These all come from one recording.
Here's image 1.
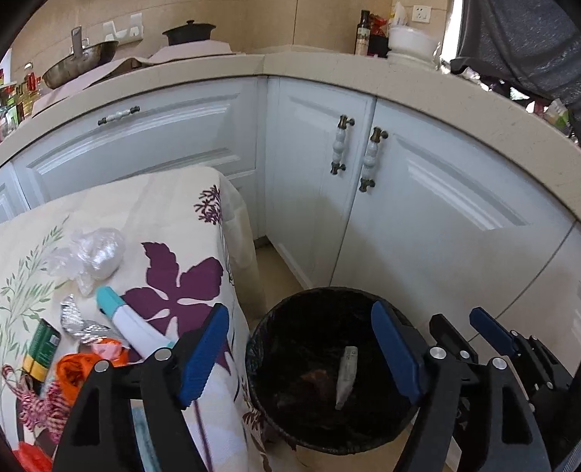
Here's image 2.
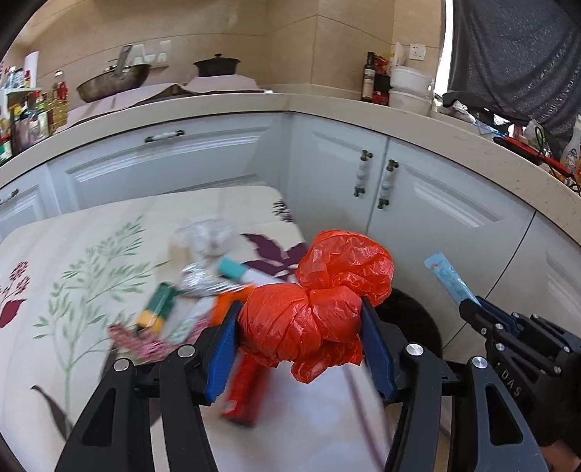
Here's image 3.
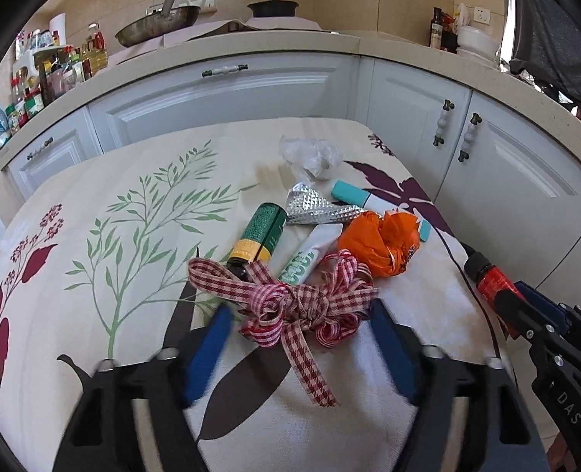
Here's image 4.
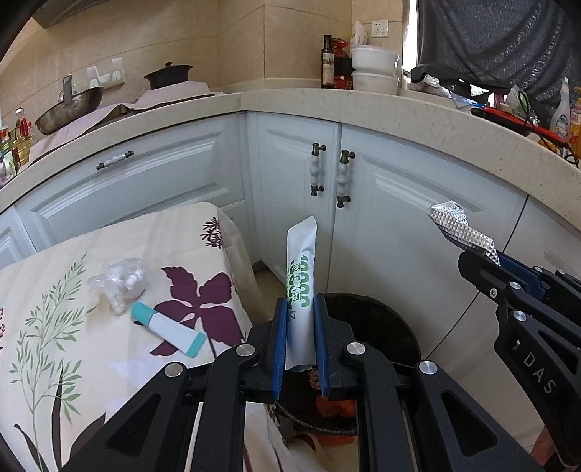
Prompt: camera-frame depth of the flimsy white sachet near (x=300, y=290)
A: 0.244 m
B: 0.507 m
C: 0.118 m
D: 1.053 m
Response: C

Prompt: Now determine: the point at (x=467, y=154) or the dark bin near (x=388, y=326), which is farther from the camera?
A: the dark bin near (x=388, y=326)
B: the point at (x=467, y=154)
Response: A

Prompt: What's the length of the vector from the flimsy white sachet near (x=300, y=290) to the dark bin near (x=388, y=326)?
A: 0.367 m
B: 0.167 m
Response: A

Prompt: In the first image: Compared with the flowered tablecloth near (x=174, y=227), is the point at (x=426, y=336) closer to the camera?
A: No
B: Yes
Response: A

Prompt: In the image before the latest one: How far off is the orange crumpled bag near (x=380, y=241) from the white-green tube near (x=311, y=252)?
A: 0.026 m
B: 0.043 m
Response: B

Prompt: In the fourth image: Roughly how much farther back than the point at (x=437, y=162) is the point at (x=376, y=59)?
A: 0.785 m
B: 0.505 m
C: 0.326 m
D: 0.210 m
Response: C

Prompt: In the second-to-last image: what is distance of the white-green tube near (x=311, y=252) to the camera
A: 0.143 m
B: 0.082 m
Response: A

